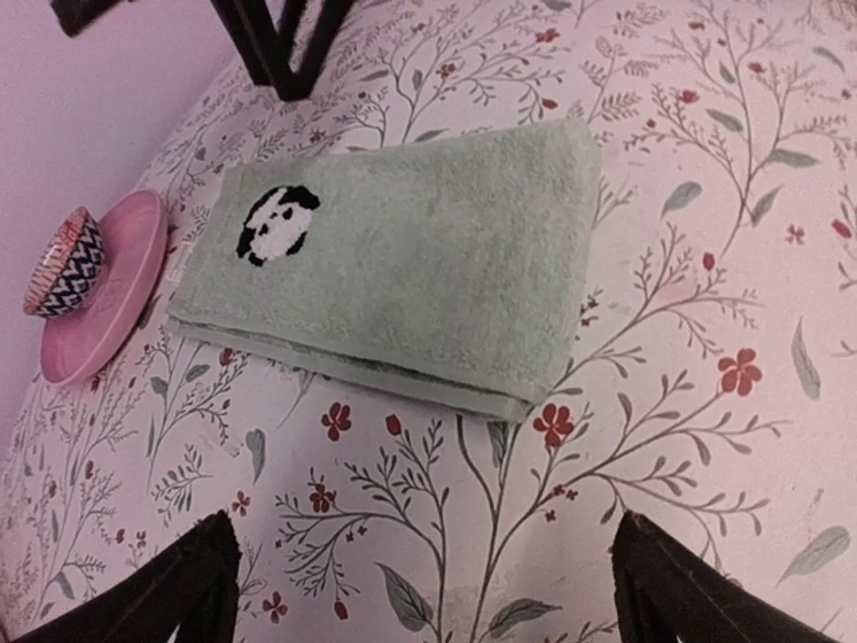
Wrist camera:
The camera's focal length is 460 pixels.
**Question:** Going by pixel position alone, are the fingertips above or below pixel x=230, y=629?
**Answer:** The fingertips appear above pixel x=230, y=629 in the picture.

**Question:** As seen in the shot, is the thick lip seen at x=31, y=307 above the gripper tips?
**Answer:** Yes.

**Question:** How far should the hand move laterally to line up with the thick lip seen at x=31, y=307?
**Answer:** The lateral move that lines the hand up with the thick lip seen at x=31, y=307 is 372 millimetres left.

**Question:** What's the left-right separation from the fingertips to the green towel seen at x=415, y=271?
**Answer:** In the left-right direction, the green towel seen at x=415, y=271 is displaced from the claw by 5 millimetres left.

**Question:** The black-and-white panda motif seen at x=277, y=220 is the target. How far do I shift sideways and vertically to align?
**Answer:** You point straight at the black-and-white panda motif seen at x=277, y=220 after moving 86 millimetres left and 28 millimetres up.

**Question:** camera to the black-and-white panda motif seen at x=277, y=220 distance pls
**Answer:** The black-and-white panda motif seen at x=277, y=220 appears at a camera distance of 252 millimetres.

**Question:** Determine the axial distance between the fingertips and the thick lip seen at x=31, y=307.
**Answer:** The axial distance from the jaws to the thick lip seen at x=31, y=307 is 229 millimetres.

